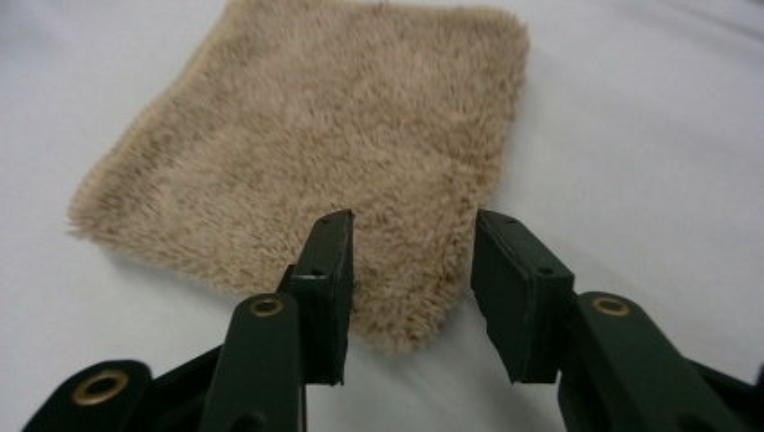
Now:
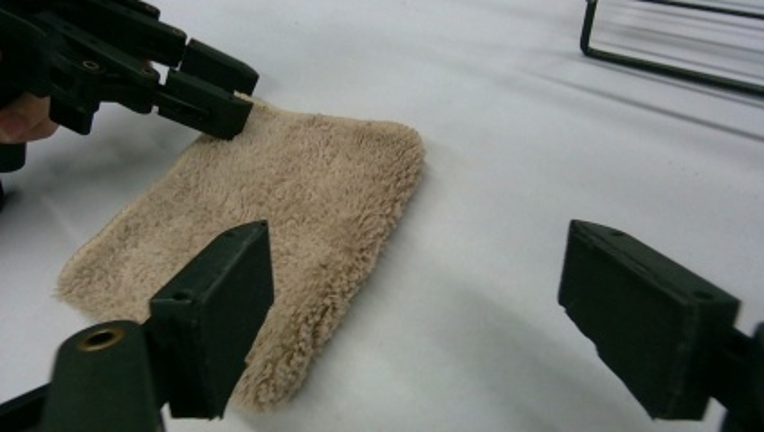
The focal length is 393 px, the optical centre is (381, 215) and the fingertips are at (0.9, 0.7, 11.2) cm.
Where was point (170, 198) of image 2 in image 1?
[204, 104]
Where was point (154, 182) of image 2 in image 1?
[172, 84]
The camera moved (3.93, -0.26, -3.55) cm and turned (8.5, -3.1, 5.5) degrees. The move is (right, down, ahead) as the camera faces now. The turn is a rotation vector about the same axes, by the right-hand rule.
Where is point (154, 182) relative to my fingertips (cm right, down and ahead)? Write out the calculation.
Match in image 1: (172, 84)
Lens distortion: small
Corrected for the turn = (172, 84) rotated by (-8.5, 3.1, -5.5) degrees = (197, 167)
Shift in x = 197 - 154 = 43 px
Pixels from centre = 197 - 381 = -184 px
Depth = (focal length * move right - pixels from centre * move ahead) / shift = (393 * 3.93 - (-184) * (-3.55)) / 43 = (1544.49 - 653.2) / 43 = 891.29 / 43 = 20.7 cm
Right of the camera = (x - centre x) * depth / focal length = (154 - 381) * 20.7 / 393 = -12.0 cm
Down from the camera = (y - centre y) * depth / focal length = (182 - 215) * 20.7 / 393 = -1.7 cm
From the fingertips = (right, down, depth) - fingertips = (-12.0, -1.7, 20.7) - (0.9, 0.7, 11.2) = (-12.9, -2.4, 9.5) cm
If I closed now, would that point be between the fingertips? no
